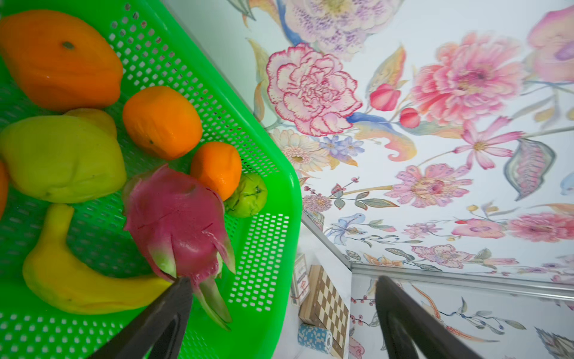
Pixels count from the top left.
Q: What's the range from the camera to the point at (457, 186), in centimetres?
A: Around 39 centimetres
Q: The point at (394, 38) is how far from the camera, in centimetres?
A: Around 23 centimetres
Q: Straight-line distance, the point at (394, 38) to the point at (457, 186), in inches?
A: Around 12 inches
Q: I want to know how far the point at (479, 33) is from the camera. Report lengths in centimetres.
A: Around 21 centimetres
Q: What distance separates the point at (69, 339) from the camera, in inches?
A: Around 6 inches
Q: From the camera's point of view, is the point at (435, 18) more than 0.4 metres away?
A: No
